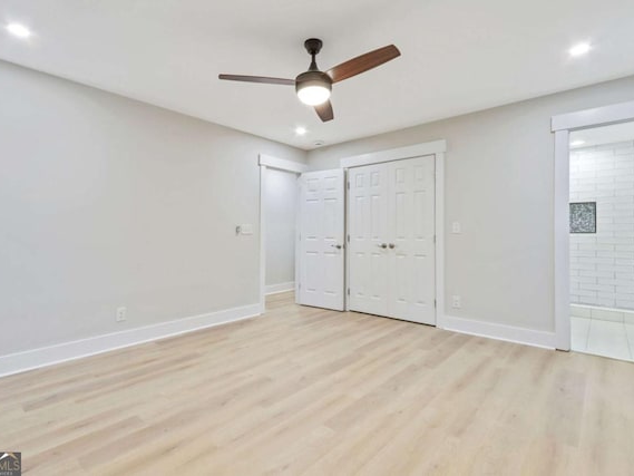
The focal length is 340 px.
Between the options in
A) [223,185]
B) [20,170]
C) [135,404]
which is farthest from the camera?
[223,185]

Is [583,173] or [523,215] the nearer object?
[523,215]

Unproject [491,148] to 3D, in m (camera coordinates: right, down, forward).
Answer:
(1.92, -0.98, 3.77)

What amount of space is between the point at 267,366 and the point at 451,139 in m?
3.24

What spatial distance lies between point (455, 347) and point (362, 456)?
203 centimetres

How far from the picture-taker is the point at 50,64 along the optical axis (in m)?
2.66

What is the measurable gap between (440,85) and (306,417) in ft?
9.86

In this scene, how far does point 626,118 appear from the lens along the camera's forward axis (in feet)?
10.1

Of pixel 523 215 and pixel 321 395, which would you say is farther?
pixel 523 215

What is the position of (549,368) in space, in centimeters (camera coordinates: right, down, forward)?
(195, 109, 288)

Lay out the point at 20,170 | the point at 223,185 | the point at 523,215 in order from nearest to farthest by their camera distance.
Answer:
the point at 20,170 < the point at 523,215 < the point at 223,185

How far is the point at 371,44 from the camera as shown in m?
2.47

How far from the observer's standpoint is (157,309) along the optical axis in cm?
357

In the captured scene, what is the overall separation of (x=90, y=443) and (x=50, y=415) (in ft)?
1.68

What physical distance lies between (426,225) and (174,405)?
3.31 meters

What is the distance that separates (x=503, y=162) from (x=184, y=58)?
10.8ft

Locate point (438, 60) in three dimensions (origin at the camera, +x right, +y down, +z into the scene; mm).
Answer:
(971, -1421, 2729)

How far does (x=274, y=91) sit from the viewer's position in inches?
127

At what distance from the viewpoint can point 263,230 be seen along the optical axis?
468 centimetres

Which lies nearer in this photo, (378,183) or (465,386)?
(465,386)

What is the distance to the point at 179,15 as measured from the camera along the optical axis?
211 centimetres

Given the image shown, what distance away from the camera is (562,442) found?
1.87 m

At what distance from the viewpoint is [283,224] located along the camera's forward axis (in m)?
6.93
